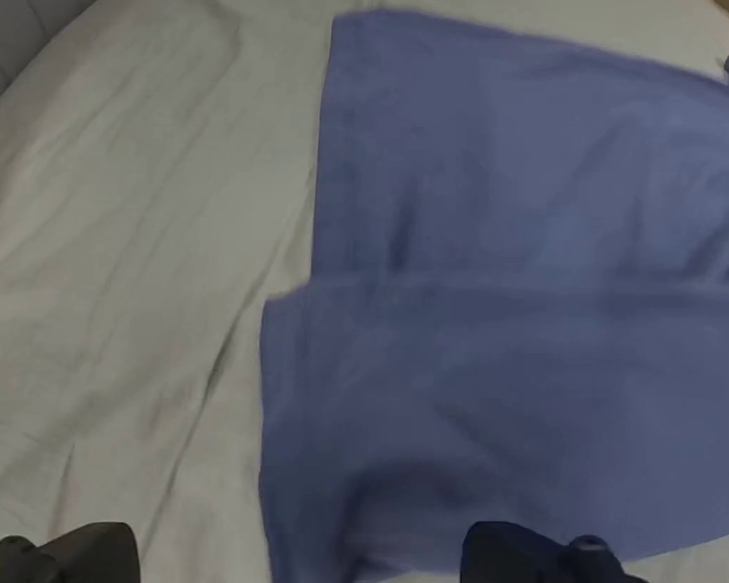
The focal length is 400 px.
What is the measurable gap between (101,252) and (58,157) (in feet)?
0.499

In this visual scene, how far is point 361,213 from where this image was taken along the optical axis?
19.3 cm

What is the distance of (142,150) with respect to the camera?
246mm

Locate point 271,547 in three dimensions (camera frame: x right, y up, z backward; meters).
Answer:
(-0.031, -0.091, -0.120)

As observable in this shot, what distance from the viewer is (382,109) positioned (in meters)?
0.236

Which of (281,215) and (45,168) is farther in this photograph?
(45,168)

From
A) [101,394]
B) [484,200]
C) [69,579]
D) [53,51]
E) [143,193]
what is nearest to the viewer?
[69,579]

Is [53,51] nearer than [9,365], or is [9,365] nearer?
[9,365]

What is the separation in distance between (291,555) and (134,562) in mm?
58

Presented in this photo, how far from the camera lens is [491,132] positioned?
219mm

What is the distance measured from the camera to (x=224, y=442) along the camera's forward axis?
5.63 inches

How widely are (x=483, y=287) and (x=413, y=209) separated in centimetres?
5.2

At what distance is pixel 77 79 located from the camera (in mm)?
342

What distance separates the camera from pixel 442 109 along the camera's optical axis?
233 mm

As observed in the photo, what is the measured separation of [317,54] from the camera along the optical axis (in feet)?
0.942

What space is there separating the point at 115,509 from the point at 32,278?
0.540ft

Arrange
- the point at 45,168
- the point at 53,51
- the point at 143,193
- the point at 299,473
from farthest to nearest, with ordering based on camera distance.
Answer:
the point at 53,51, the point at 45,168, the point at 143,193, the point at 299,473

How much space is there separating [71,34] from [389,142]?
0.662 meters

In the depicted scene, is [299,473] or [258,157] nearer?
[299,473]

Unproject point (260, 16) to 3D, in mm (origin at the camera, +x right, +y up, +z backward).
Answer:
(-92, 285, -344)

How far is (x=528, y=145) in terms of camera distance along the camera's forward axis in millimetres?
213

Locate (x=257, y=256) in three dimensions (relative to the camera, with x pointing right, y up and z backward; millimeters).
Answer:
(-51, 18, -189)

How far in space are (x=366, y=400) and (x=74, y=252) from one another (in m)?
0.199
